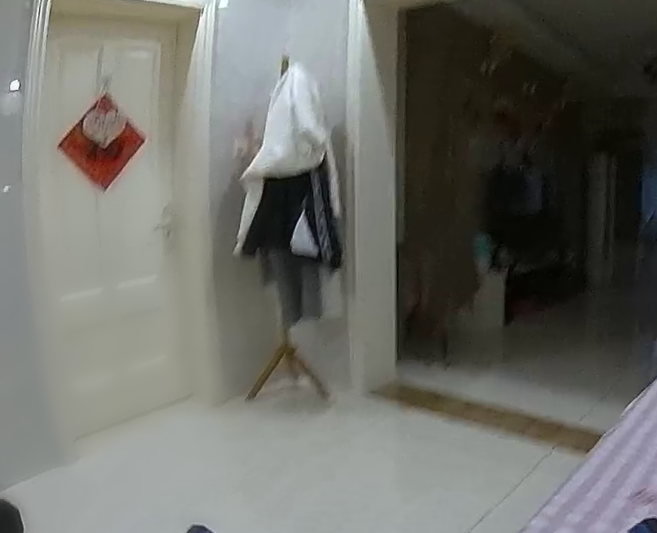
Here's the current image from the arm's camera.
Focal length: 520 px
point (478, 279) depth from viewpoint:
320 cm
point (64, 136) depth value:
221 cm
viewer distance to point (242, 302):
275 cm
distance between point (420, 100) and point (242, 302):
186 cm
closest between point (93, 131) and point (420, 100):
point (93, 131)
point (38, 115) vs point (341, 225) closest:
point (38, 115)
